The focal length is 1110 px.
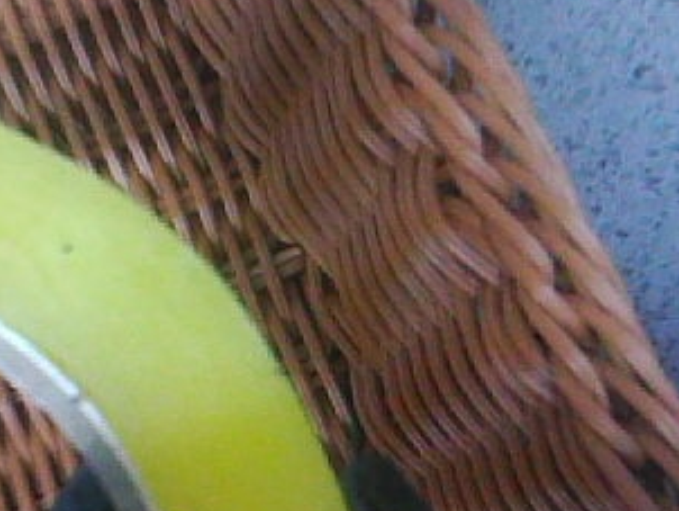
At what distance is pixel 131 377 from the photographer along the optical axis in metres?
0.089

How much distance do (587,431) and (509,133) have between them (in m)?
0.045

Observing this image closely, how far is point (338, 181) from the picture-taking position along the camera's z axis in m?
0.203

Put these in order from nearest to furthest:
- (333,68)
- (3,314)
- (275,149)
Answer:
1. (3,314)
2. (333,68)
3. (275,149)

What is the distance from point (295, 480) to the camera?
0.302 ft

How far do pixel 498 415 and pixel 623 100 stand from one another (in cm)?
8.3

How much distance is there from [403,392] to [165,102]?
77 mm

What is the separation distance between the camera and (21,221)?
89mm

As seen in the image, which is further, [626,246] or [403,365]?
[626,246]

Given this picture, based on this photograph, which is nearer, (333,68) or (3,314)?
(3,314)

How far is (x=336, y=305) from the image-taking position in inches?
8.40

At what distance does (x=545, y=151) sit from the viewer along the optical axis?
0.165m

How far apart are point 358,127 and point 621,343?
0.059m

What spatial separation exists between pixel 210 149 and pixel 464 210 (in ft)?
0.216

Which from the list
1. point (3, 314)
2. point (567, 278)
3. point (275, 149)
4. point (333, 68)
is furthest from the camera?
point (275, 149)

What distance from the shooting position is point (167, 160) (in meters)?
0.222

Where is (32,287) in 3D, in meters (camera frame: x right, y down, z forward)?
(-0.025, 0.003, 0.088)

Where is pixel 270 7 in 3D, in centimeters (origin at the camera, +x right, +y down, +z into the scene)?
(-1.3, -4.5, 20.4)

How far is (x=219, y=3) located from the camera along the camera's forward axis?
0.217m

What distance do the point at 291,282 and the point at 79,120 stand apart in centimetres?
5.5

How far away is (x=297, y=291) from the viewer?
0.218 m

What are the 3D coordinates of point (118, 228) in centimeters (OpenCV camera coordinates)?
(-1.8, -0.2, 9.1)

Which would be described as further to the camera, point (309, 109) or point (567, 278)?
point (309, 109)
